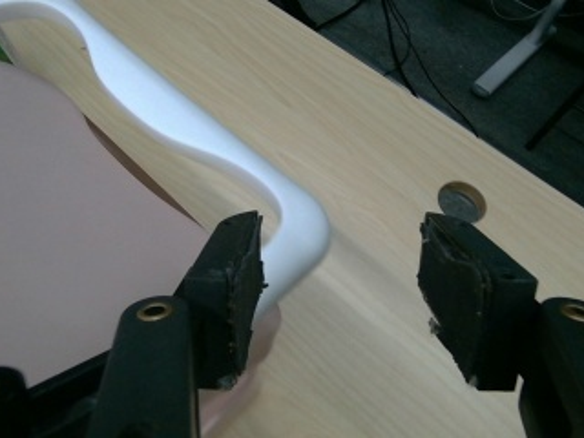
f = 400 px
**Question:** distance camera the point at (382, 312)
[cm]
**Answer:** The point at (382, 312) sits 33.7 centimetres from the camera.

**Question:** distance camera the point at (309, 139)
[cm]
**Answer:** The point at (309, 139) sits 42.2 centimetres from the camera.

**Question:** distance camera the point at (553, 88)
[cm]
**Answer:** The point at (553, 88) sits 136.9 centimetres from the camera.

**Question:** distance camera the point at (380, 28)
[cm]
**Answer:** The point at (380, 28) sits 148.1 centimetres from the camera.

